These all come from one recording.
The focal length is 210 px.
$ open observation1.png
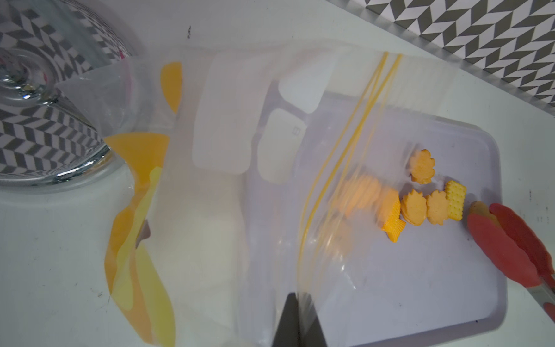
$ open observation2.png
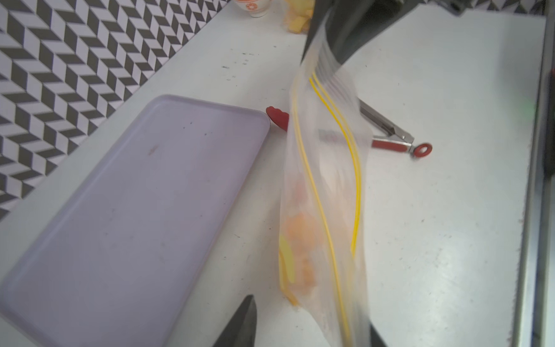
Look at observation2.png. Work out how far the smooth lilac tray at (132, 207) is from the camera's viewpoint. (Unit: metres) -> 0.329 metres
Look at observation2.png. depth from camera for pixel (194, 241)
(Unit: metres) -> 0.285 metres
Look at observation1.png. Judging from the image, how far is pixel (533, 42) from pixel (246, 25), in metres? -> 0.426 metres
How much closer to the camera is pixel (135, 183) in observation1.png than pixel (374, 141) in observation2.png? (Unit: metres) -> 0.105 metres
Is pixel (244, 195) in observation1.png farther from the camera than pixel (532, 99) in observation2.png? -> No
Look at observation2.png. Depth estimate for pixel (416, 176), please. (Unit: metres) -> 0.271 metres
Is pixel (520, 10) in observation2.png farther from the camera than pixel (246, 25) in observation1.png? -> Yes
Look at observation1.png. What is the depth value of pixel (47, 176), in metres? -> 0.162 metres
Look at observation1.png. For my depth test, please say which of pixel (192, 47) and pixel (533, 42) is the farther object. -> Pixel (533, 42)
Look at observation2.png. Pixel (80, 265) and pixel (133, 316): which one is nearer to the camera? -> Pixel (133, 316)
